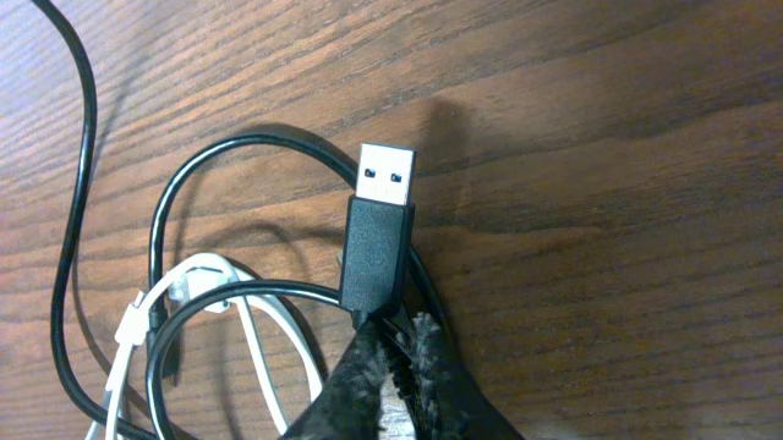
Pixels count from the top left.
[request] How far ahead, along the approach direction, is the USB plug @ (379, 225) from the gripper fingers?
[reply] 0.9 centimetres from the fingertips.
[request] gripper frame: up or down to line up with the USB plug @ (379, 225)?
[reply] Move up.
